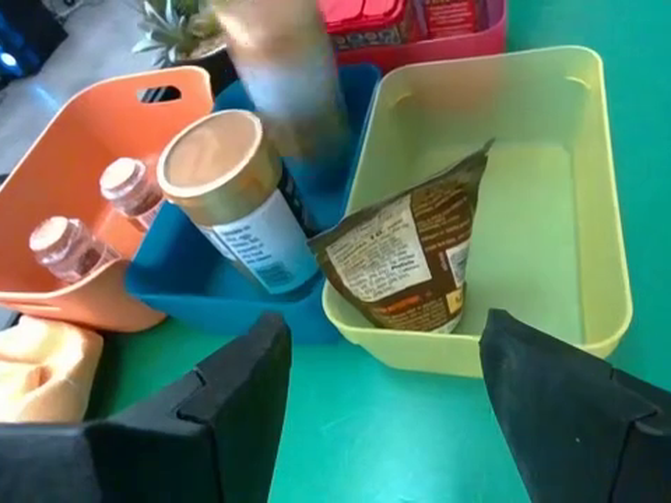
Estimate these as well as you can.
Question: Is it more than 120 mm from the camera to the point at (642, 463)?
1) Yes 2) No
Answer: 2

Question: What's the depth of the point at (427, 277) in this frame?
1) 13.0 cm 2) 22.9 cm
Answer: 2

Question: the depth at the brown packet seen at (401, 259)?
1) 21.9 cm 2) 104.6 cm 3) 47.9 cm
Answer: 1

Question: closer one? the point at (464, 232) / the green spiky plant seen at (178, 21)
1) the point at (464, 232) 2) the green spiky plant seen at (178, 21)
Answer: 1

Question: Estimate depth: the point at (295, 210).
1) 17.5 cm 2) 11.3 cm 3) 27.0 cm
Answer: 3

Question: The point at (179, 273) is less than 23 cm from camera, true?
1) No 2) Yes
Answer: 1

